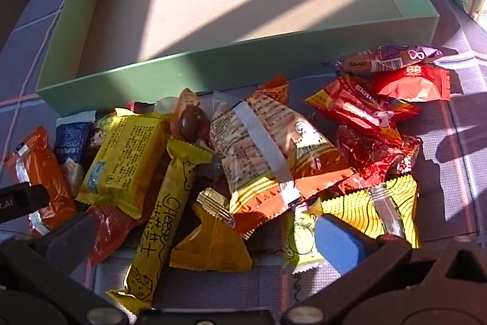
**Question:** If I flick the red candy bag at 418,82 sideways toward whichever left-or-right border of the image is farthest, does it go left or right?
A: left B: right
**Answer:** A

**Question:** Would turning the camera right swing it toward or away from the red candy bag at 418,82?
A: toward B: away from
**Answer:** A

